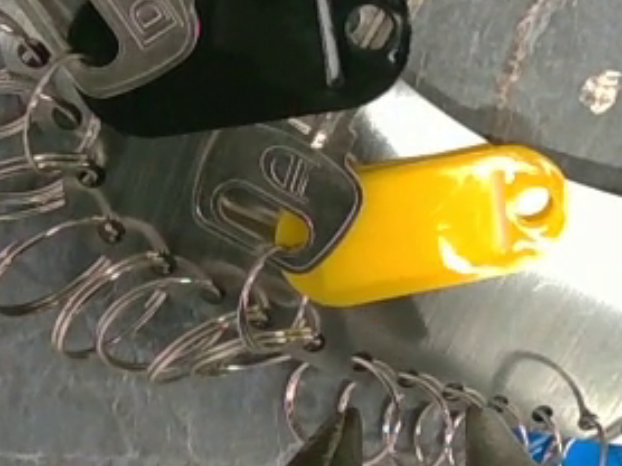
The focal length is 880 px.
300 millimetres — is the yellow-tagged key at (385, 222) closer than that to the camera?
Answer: Yes.
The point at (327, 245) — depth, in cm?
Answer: Depth: 14.1 centimetres.
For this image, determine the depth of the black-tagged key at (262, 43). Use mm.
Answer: Roughly 125 millimetres from the viewpoint.
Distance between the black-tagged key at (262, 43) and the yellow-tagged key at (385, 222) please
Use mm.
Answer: Around 34 millimetres, point to point.
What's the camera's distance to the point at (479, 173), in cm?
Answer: Close to 13.8 centimetres.
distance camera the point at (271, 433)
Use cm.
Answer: 12.5 centimetres or so.
